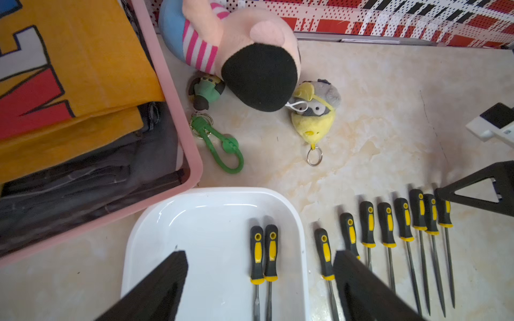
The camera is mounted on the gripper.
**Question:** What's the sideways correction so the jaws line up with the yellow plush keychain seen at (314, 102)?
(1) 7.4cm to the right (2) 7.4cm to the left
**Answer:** 1

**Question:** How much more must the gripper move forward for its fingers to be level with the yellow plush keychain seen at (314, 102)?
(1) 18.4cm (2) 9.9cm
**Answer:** 1

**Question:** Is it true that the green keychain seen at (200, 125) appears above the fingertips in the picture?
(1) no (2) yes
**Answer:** 2

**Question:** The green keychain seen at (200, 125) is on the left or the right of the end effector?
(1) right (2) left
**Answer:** 2

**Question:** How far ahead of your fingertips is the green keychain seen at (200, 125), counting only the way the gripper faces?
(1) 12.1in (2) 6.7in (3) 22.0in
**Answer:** 2

